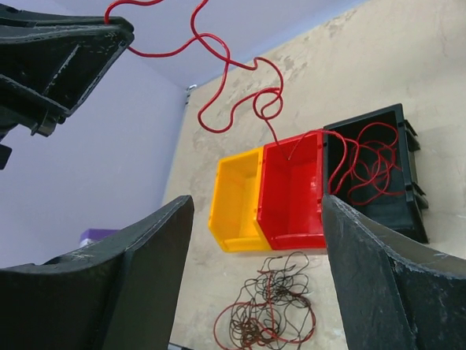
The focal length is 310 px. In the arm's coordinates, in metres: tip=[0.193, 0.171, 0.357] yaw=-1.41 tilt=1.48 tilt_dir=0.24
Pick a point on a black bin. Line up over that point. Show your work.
Black bin: at (397, 212)
Spot straight below the gripper: (446, 298)
Gap right in the picture ≈ -0.026 m
Gap up in the picture ≈ 0.118 m
Picture right, in the arm's axes = (cos(yaw), sin(yaw)) = (cos(-1.41), sin(-1.41)) = (0.160, -0.987)
Picture up, in the arm's axes = (-sin(yaw), cos(yaw)) = (0.987, 0.160)
Move = gap right × picture right + gap up × picture up = -0.026 × (0.160, -0.987) + 0.118 × (0.987, 0.160) = (0.112, 0.045) m
Goal = tip + move = (0.193, 0.171) + (0.112, 0.045) = (0.305, 0.216) m
Distance to move = √(0.112² + 0.045²) = 0.121 m
Lined up already (within 0.02 m)? 0.121 ≥ 0.02, so no
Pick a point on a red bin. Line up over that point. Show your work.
Red bin: at (289, 208)
Spot straight below the gripper: (446, 298)
Gap right in the picture ≈ -0.208 m
Gap up in the picture ≈ 0.178 m
Picture right, in the arm's axes = (cos(yaw), sin(yaw)) = (cos(-1.41), sin(-1.41)) = (0.160, -0.987)
Picture up, in the arm's axes = (-sin(yaw), cos(yaw)) = (0.987, 0.160)
Move = gap right × picture right + gap up × picture up = -0.208 × (0.160, -0.987) + 0.178 × (0.987, 0.160) = (0.142, 0.234) m
Goal = tip + move = (0.193, 0.171) + (0.142, 0.234) = (0.335, 0.405) m
Distance to move = √(0.142² + 0.234²) = 0.274 m
Lined up already (within 0.02 m)? 0.274 ≥ 0.02, so no
